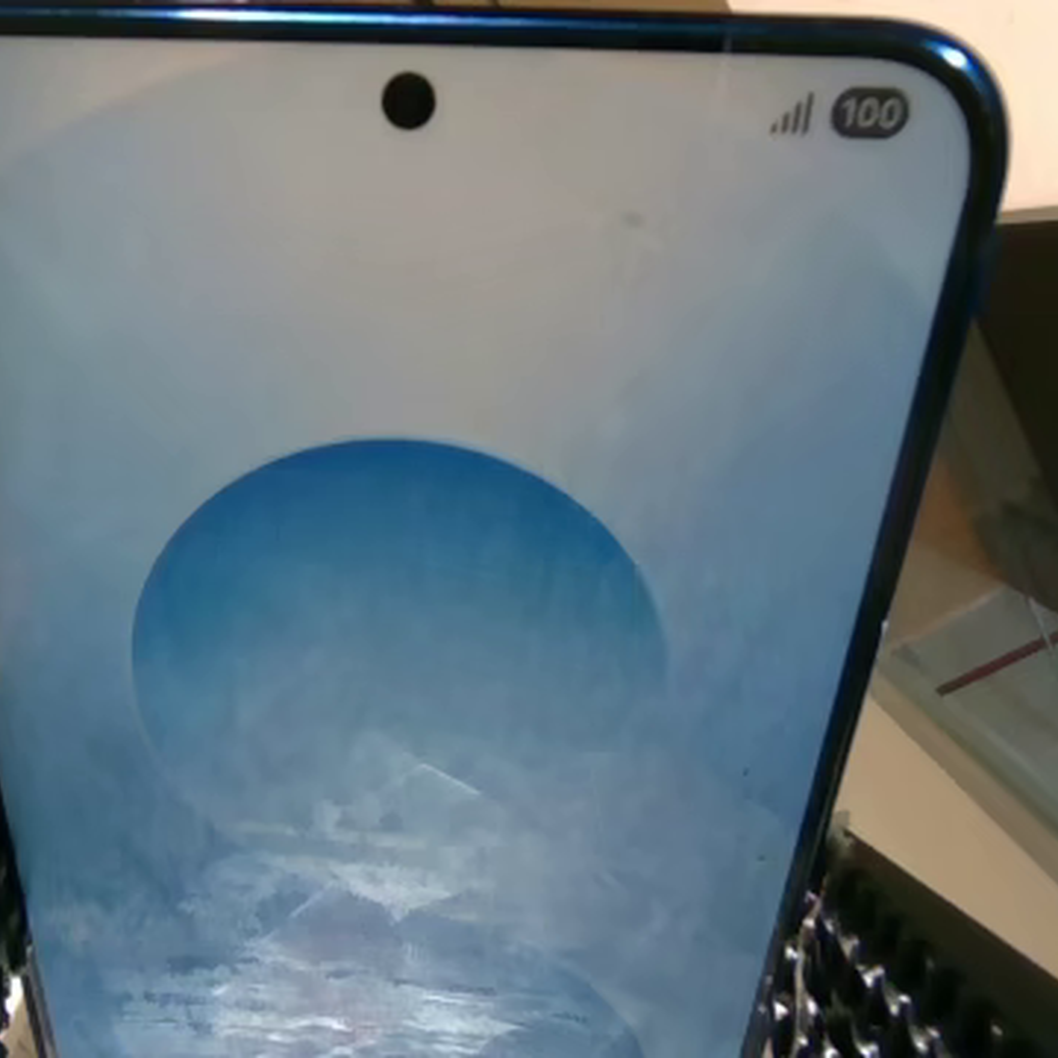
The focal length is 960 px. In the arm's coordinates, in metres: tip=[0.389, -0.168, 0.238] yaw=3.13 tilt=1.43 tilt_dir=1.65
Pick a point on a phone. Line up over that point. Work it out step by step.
Phone: at (424, 318)
Spot straight below the gripper: (400, 868)
Gap right in the image ≈ 0.030 m
Gap up in the image ≈ 0.011 m
Image right, in the arm's axes = (cos(yaw), sin(yaw)) = (cos(3.13), sin(3.13)) = (-1.000, 0.012)
Image up, in the arm's axes = (-sin(yaw), cos(yaw)) = (-0.012, -1.000)
Move = gap right × image right + gap up × image up = 0.030 × (-1.000, 0.012) + 0.011 × (-0.012, -1.000) = (-0.030, -0.011) m
Goal = tip + move = (0.389, -0.168) + (-0.030, -0.011) = (0.359, -0.179) m
Length of the move = √((-0.030)² + (-0.011)²) = 0.032 m
Lined up already (within 0.02 m)? 0.032 ≥ 0.02, so no
